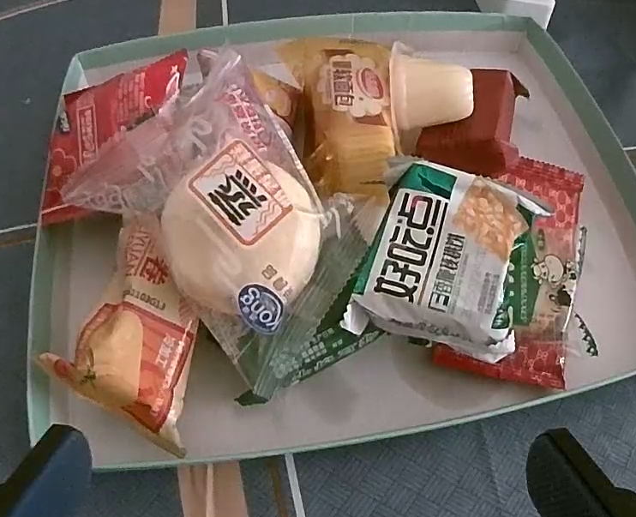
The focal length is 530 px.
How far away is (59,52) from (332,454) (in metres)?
0.311

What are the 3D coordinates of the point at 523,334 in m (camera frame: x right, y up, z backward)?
(0.081, -0.030, -0.196)

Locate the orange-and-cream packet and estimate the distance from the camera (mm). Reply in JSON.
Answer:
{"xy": [133, 332], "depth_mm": 177}

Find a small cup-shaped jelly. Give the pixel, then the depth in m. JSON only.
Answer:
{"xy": [433, 92], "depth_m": 0.230}

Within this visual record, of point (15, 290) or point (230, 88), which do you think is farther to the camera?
point (15, 290)

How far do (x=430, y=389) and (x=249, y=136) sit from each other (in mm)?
125

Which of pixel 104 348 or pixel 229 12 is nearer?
pixel 104 348

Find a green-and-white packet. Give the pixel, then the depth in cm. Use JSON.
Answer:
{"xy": [446, 263], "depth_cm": 17.8}

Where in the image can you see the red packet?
[116,126]

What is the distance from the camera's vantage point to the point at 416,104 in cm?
23.1

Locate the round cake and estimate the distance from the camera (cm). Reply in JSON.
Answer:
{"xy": [240, 229], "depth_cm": 15.9}

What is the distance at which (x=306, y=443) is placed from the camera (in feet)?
0.655

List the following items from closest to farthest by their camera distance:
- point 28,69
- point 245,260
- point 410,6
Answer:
point 245,260 → point 28,69 → point 410,6

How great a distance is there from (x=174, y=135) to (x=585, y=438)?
8.17 inches

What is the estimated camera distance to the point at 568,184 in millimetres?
253

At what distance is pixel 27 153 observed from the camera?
271mm

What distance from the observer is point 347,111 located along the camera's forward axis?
223 mm

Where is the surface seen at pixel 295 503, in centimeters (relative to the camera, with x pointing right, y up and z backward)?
(-0.8, -9.5, -18.8)

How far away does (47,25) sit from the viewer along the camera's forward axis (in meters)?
0.333

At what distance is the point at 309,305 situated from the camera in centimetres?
18.2

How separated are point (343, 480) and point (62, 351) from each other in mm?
133

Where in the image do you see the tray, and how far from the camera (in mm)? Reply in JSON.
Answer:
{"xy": [621, 160], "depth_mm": 245}

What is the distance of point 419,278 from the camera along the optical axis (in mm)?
178
